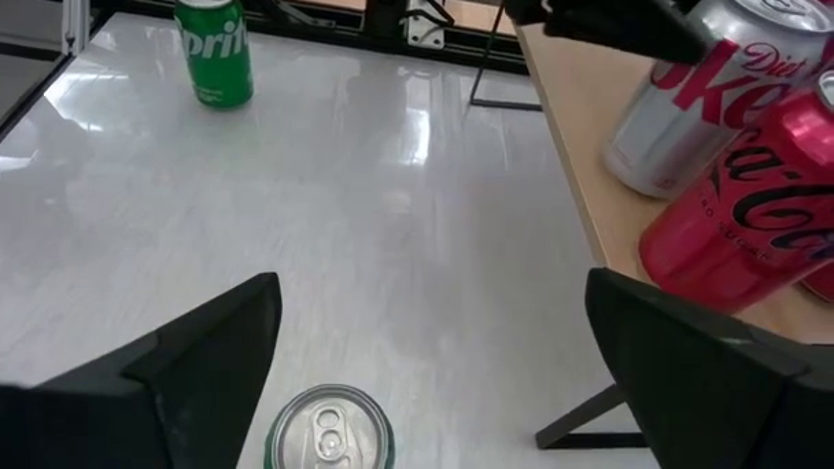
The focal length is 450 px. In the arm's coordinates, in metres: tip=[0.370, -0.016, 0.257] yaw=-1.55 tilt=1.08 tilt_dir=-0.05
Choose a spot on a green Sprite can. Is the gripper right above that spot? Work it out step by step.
Green Sprite can: pixel (332, 428)
Going straight down, the gripper lands at: (378, 450)
Offset right in the picture ≈ -0.023 m
Offset up in the picture ≈ 0.007 m
Picture right, in the arm's axes = (cos(yaw), sin(yaw)) = (cos(-1.55), sin(-1.55)) = (0.021, -1.000)
Picture up, in the arm's axes = (-sin(yaw), cos(yaw)) = (1.000, 0.021)
Move = offset right × picture right + offset up × picture up = -0.023 × (0.021, -1.000) + 0.007 × (1.000, 0.021) = (0.007, 0.023) m
New position = tip + move = (0.370, -0.016) + (0.007, 0.023) = (0.377, 0.007) m
Length of the move = √(0.007² + 0.023²) = 0.024 m
Lined up (within 0.02 m)? 0.024 ≥ 0.02, so no
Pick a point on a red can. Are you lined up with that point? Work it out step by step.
Red can: pixel (738, 240)
Going straight down, the gripper lands at: (378, 450)
Offset right in the picture ≈ 0.155 m
Offset up in the picture ≈ 0.070 m
Picture right, in the arm's axes = (cos(yaw), sin(yaw)) = (cos(-1.55), sin(-1.55)) = (0.021, -1.000)
Picture up, in the arm's axes = (-sin(yaw), cos(yaw)) = (1.000, 0.021)
Move = offset right × picture right + offset up × picture up = 0.155 × (0.021, -1.000) + 0.070 × (1.000, 0.021) = (0.073, -0.154) m
New position = tip + move = (0.370, -0.016) + (0.073, -0.154) = (0.443, -0.170) m
Length of the move = √(0.073² + (-0.154)²) = 0.170 m
Lined up (within 0.02 m)? 0.170 ≥ 0.02, so no
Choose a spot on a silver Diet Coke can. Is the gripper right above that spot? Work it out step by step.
Silver Diet Coke can: pixel (768, 25)
Going straight down, the gripper lands at: (378, 450)
Offset right in the picture ≈ 0.168 m
Offset up in the picture ≈ 0.154 m
Picture right, in the arm's axes = (cos(yaw), sin(yaw)) = (cos(-1.55), sin(-1.55)) = (0.021, -1.000)
Picture up, in the arm's axes = (-sin(yaw), cos(yaw)) = (1.000, 0.021)
Move = offset right × picture right + offset up × picture up = 0.168 × (0.021, -1.000) + 0.154 × (1.000, 0.021) = (0.158, -0.165) m
New position = tip + move = (0.370, -0.016) + (0.158, -0.165) = (0.528, -0.181) m
Length of the move = √(0.158² + (-0.165)²) = 0.228 m
Lined up (within 0.02 m)? 0.228 ≥ 0.02, so no
